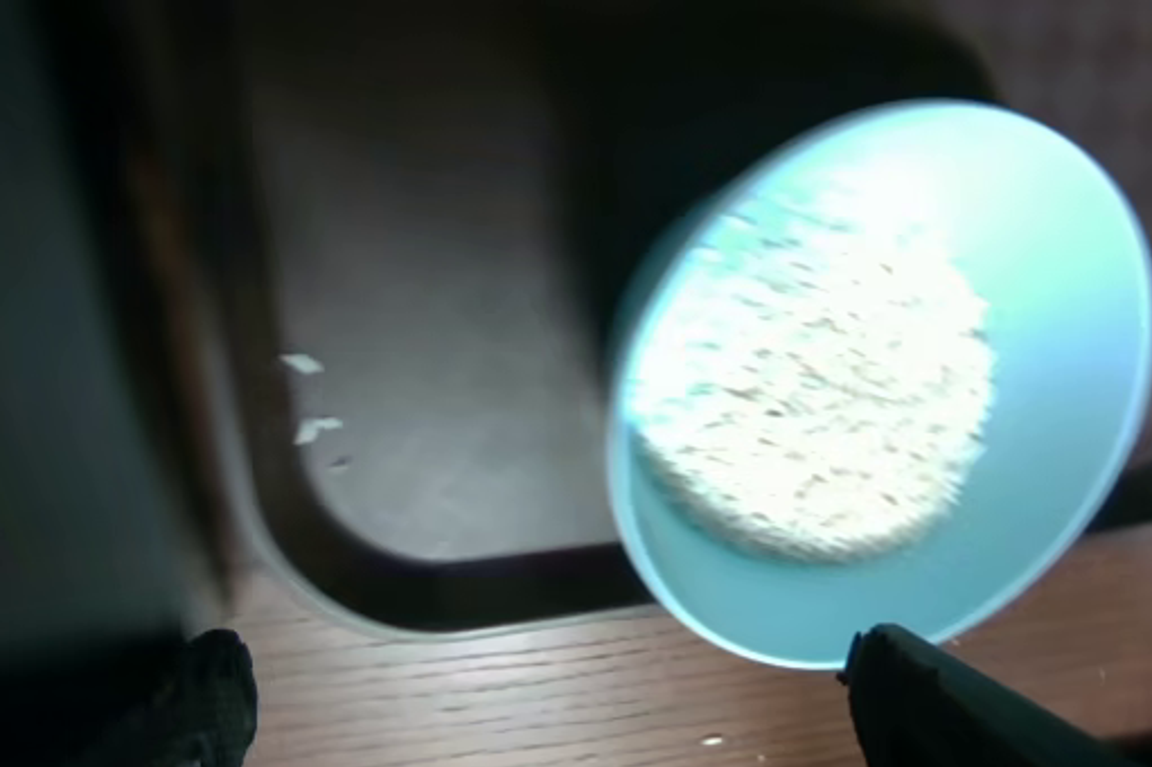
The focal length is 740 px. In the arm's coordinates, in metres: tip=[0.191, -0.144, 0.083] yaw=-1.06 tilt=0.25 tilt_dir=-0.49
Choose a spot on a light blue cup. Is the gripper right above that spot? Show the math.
Light blue cup: at (1029, 210)
Where the gripper would land: (465, 427)
Offset right in the image: about 0.117 m
Offset up in the image: about 0.054 m
Image right, in the arm's axes = (cos(yaw), sin(yaw)) = (cos(-1.06), sin(-1.06)) = (0.489, -0.872)
Image up, in the arm's axes = (-sin(yaw), cos(yaw)) = (0.872, 0.489)
Move = offset right * image right + offset up * image up = 0.117 * (0.489, -0.872) + 0.054 * (0.872, 0.489) = (0.104, -0.076) m
Goal = tip + move = (0.191, -0.144) + (0.104, -0.076) = (0.295, -0.220) m
Distance to move = sqrt(0.104^2 + (-0.076)^2) = 0.129 m
Lined up (within 0.02 m)? 0.129 >= 0.02, so no
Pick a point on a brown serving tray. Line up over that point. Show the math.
Brown serving tray: at (438, 159)
Where the gripper would land: (465, 427)
Offset right in the image: about -0.005 m
Offset up in the image: about 0.062 m
Image right, in the arm's axes = (cos(yaw), sin(yaw)) = (cos(-1.06), sin(-1.06)) = (0.489, -0.872)
Image up, in the arm's axes = (-sin(yaw), cos(yaw)) = (0.872, 0.489)
Move = offset right * image right + offset up * image up = -0.005 * (0.489, -0.872) + 0.062 * (0.872, 0.489) = (0.052, 0.035) m
Goal = tip + move = (0.191, -0.144) + (0.052, 0.035) = (0.243, -0.109) m
Distance to move = sqrt(0.052^2 + 0.035^2) = 0.063 m
Already lined up (within 0.02 m)? 0.063 >= 0.02, so no
